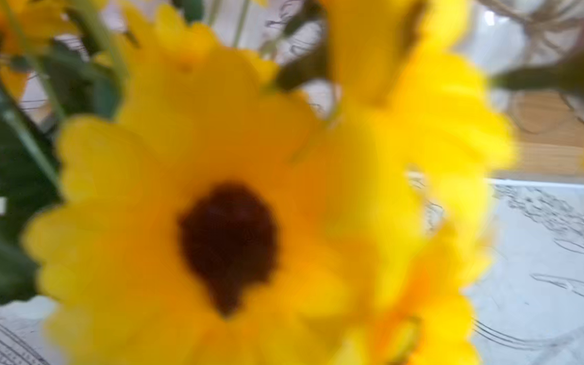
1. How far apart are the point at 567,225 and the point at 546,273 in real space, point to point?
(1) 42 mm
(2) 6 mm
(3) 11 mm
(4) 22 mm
(1) 42 mm
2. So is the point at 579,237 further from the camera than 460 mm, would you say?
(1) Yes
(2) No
(2) No
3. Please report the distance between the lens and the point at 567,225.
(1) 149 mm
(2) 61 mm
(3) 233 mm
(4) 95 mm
(3) 233 mm
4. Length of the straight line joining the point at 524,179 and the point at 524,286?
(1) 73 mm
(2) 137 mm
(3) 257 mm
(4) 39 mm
(1) 73 mm
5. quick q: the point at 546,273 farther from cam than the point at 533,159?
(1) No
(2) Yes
(1) No
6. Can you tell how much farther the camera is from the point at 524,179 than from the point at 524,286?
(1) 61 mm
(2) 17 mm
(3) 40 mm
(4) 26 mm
(3) 40 mm
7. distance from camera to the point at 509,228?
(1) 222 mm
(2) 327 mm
(1) 222 mm
